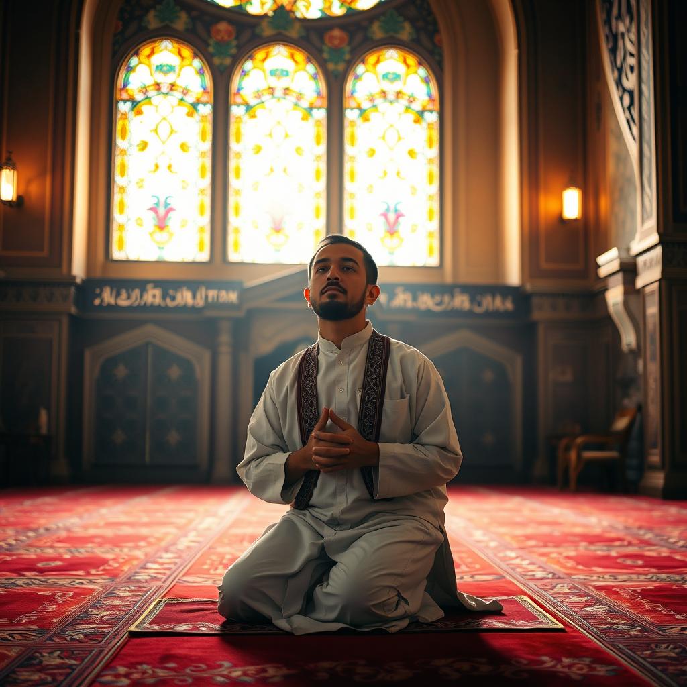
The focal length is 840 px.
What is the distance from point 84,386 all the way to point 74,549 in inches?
219

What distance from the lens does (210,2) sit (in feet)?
35.2

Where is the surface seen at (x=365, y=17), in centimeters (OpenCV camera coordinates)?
(28, -424, 1086)

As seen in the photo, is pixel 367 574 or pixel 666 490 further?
pixel 666 490

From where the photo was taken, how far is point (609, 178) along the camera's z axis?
941 centimetres

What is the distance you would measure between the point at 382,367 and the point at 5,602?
1.54 meters

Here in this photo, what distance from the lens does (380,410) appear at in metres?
2.63

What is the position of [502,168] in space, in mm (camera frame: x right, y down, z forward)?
(1992, -2193, 10461)

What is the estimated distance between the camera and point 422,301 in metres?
9.80

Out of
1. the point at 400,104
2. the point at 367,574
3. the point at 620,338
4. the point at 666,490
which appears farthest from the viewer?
the point at 400,104

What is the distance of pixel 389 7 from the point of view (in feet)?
35.8

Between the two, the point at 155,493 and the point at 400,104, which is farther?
the point at 400,104

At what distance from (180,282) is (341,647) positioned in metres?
7.72

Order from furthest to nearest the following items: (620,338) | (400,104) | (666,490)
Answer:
1. (400,104)
2. (620,338)
3. (666,490)

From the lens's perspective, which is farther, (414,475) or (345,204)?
(345,204)

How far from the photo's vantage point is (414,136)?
10750 mm

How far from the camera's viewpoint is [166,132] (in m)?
10.5

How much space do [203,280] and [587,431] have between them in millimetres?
4768

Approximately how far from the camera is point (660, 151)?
755cm

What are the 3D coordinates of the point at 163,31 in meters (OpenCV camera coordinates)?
(-2.29, -3.97, 10.65)

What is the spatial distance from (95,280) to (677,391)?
248 inches

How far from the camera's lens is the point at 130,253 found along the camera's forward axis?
10.3 meters

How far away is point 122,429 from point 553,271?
5.31 metres
